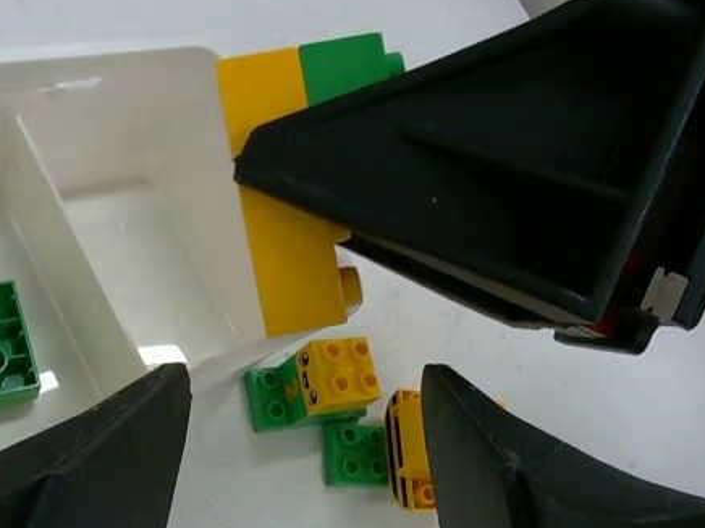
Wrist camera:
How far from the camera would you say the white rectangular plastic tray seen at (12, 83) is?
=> Approximately 23.7 cm.
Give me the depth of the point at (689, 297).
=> Approximately 12.3 cm.
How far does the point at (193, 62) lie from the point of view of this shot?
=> Approximately 28.3 cm.
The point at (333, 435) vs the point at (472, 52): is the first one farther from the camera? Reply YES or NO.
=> YES.
